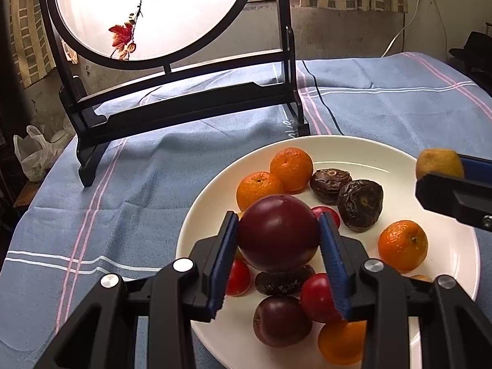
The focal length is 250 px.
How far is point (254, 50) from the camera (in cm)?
97.3
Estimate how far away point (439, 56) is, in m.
0.999
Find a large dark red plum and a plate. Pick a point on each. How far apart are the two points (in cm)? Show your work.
Large dark red plum: at (277, 229), depth ~ 10.3 cm
Plate: at (255, 365), depth ~ 11.8 cm
Offset across the image ~ 10.4 cm
Depth offset = 11.8 - 10.3 = 1.5 cm
Total distance = sqrt(offset across the image**2 + depth offset**2) = sqrt(10.4**2 + 1.5**2) = 10.5 cm
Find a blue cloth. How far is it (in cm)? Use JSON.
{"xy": [406, 101], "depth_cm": 40.1}
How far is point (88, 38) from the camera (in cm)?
23.6
